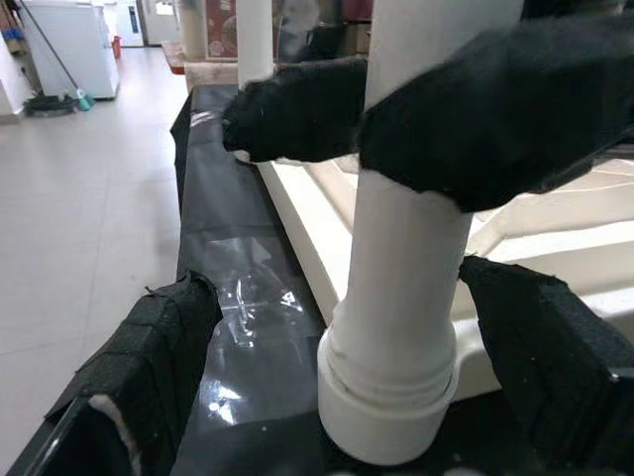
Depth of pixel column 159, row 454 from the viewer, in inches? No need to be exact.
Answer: Approximately 3 inches.
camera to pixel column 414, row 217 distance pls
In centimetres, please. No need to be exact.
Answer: That's 10 centimetres.
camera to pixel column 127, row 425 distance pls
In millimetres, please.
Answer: Roughly 62 millimetres.
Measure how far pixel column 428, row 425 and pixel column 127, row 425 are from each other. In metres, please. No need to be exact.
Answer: The distance is about 0.11 metres.
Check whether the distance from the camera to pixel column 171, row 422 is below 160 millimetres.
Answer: yes
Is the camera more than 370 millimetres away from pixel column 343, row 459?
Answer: no
